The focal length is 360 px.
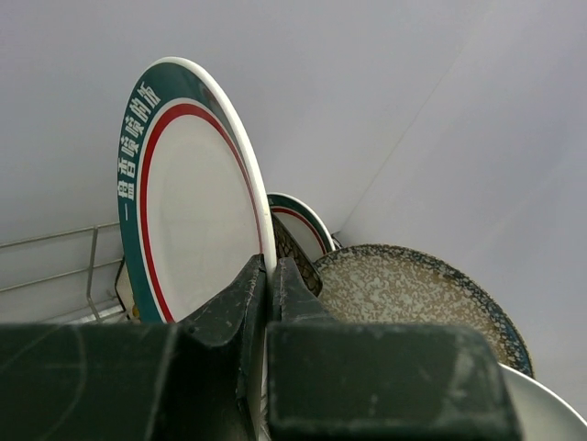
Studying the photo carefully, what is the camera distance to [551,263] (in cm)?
59.5

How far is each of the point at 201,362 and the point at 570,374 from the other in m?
0.785

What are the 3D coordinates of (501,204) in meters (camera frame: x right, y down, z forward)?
(0.378, -0.035, 0.629)

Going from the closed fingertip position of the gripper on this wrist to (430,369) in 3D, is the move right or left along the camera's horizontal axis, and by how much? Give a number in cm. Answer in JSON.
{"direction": "right", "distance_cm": 1.8}

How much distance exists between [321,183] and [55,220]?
16.53 inches

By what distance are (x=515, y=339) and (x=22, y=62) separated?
454 millimetres

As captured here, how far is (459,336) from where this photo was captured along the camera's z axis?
0.033 meters

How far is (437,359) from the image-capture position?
0.105 feet

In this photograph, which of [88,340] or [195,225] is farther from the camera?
[195,225]

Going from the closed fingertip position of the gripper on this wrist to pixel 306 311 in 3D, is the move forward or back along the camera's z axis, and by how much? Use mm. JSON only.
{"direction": "back", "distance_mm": 62}

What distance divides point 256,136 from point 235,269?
0.964ft

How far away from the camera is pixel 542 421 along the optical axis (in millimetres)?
262

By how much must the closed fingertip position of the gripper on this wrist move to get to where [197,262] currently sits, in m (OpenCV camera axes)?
(-0.049, 0.007, 0.071)

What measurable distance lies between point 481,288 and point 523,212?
0.368 m

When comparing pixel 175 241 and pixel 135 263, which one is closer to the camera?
pixel 175 241

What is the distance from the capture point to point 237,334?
0.226 ft

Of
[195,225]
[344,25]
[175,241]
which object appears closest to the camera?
[195,225]

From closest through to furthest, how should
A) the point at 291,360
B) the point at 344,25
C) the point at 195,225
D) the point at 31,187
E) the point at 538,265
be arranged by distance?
1. the point at 291,360
2. the point at 195,225
3. the point at 31,187
4. the point at 344,25
5. the point at 538,265

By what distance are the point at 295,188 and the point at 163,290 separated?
37.5cm

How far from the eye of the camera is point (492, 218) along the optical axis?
2.107 feet

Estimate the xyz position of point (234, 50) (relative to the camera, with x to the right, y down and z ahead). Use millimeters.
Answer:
(-51, -167, 347)

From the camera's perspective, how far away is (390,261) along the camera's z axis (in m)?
0.376

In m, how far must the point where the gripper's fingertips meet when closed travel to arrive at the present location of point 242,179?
0.048

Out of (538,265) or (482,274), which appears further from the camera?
(482,274)

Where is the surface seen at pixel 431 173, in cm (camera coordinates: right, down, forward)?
(28.2, -9.9, 69.8)

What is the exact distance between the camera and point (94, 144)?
32.2 centimetres

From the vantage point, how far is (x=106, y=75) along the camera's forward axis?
0.944 ft
